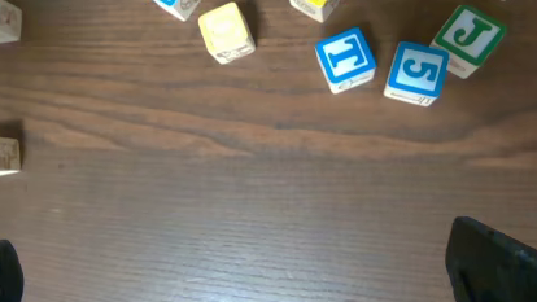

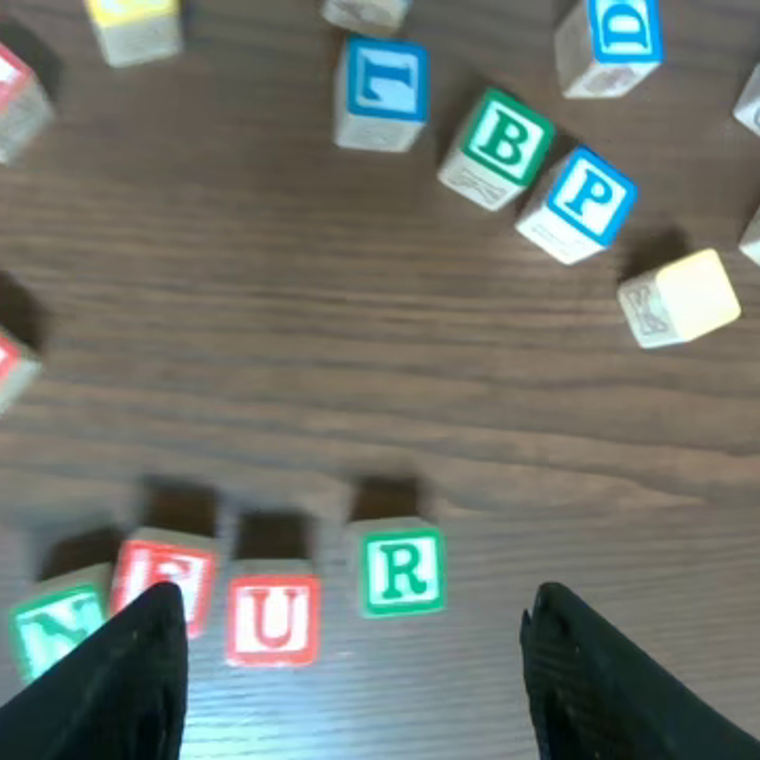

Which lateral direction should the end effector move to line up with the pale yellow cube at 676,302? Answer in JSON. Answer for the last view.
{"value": "right"}
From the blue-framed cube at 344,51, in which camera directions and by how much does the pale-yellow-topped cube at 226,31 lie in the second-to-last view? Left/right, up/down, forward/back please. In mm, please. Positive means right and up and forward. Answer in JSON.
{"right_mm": -75, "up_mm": 17, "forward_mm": 26}
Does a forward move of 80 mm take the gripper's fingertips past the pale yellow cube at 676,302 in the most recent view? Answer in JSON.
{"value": false}
